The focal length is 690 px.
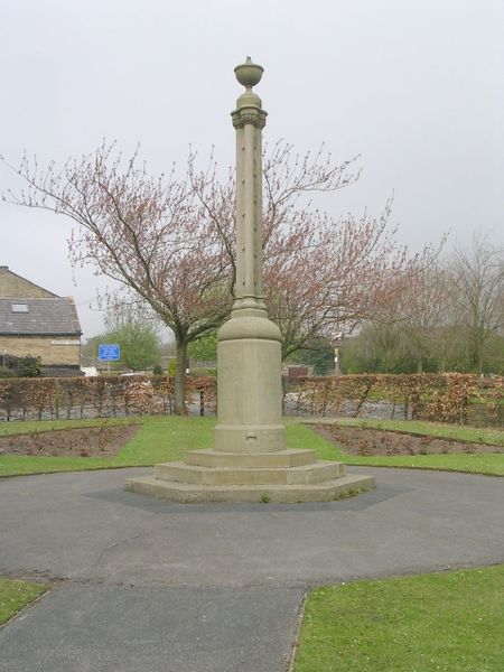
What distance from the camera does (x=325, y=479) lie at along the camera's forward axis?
9.04 meters

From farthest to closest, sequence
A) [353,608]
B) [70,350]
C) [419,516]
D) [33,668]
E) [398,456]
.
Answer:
[70,350] → [398,456] → [419,516] → [353,608] → [33,668]

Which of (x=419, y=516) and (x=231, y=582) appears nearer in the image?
(x=231, y=582)

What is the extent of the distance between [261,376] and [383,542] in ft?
11.7

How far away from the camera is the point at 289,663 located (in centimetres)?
368

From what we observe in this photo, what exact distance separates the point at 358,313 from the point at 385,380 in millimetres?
3274

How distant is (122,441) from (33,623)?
12800mm

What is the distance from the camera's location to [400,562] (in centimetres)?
561

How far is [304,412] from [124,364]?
45.9 m

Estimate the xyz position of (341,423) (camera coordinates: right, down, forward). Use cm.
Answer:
(269, 266, 2070)

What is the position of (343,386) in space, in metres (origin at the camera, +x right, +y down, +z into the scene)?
(3.36, 1.88, 25.25)

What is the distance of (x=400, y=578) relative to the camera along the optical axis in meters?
5.16

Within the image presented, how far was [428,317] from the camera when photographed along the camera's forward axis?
137ft

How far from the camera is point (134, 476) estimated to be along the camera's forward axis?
1064 cm

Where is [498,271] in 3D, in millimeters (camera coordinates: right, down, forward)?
(14759, -3849, 40969)

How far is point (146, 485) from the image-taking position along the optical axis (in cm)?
879

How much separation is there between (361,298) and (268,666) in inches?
908

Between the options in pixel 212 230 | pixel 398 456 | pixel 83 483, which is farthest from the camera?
pixel 212 230

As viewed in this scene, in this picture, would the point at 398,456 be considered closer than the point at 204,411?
Yes

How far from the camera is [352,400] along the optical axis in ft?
82.8

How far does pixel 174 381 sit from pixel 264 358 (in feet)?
54.0

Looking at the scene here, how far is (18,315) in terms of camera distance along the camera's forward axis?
46.8 meters

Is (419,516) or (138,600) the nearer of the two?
(138,600)
